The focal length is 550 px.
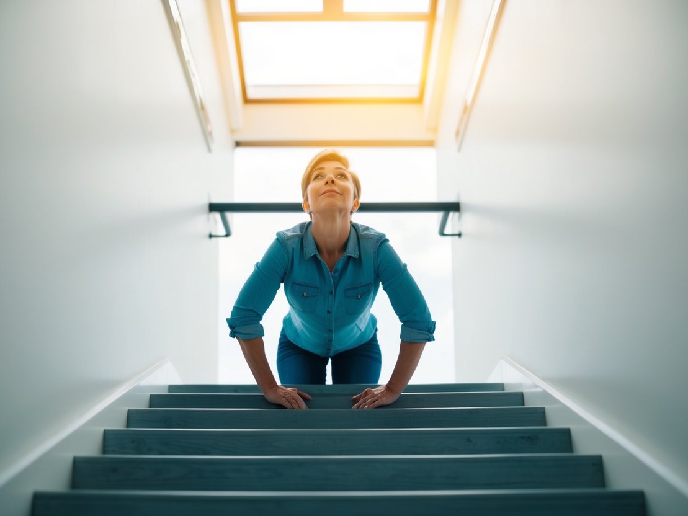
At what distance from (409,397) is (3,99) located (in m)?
1.57

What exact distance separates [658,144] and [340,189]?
1.01m

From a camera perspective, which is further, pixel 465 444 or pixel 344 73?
pixel 344 73

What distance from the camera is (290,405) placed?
1870 millimetres

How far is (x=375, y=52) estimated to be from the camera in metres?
5.01

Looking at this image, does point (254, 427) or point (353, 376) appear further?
point (353, 376)

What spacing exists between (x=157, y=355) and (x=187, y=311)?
0.76 m

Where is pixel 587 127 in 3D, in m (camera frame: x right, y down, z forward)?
(0.76, -0.41, 1.72)

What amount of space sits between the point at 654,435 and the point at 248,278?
4.18 ft

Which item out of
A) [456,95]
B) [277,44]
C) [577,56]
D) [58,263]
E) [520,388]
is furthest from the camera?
[277,44]

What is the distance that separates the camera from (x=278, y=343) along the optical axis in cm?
245

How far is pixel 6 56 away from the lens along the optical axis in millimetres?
1221

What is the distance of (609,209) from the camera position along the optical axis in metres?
1.56

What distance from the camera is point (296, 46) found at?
4927mm

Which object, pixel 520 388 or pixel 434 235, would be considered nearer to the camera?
pixel 520 388

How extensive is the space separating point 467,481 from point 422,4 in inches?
167

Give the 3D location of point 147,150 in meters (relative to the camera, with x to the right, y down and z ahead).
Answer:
(-0.85, -0.47, 2.35)

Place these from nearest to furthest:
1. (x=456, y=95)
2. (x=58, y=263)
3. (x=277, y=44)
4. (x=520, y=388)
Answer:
(x=58, y=263), (x=520, y=388), (x=456, y=95), (x=277, y=44)

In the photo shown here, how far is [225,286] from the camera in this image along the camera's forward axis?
489 centimetres

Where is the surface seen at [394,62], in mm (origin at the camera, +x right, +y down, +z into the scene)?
(470, -1830, 5129)

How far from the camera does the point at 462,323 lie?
13.8 feet

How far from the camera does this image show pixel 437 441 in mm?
1616

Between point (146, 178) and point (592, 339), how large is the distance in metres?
1.84
